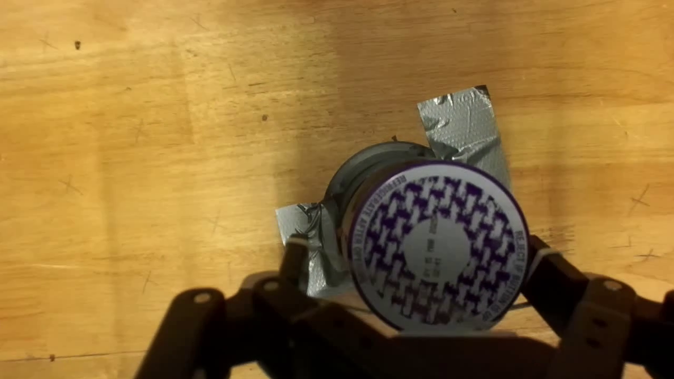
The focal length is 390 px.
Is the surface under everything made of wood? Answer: Yes, it looks like wood.
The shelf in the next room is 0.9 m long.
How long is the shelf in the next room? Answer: 0.9 m
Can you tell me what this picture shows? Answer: A dark robotic gripper is around a jar with a patterned lid, above a wooden surface where a dark round object is held down with silver tape.
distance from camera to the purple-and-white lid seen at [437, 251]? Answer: 142 mm
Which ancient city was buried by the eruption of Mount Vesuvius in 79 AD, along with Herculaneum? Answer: Pompeii was buried by the eruption.
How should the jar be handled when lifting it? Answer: Grip it firmly around its sides and keep it upright.
